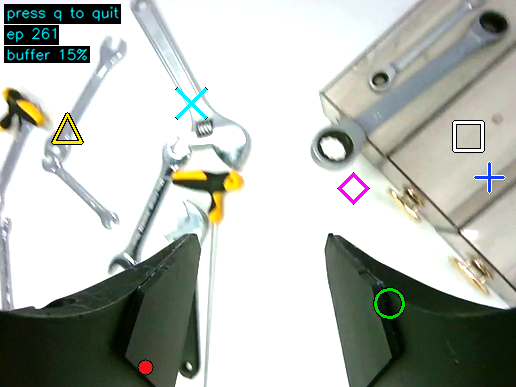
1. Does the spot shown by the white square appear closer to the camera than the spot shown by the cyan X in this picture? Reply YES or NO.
YES
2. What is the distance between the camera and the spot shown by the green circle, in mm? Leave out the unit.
74
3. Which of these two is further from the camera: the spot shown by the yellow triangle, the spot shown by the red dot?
spot shown by the yellow triangle
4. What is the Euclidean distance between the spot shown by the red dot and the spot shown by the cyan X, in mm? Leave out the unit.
329
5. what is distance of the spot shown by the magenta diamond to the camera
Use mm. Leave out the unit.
333
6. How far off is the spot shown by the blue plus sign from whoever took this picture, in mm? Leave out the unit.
305
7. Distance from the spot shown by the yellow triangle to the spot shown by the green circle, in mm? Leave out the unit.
444
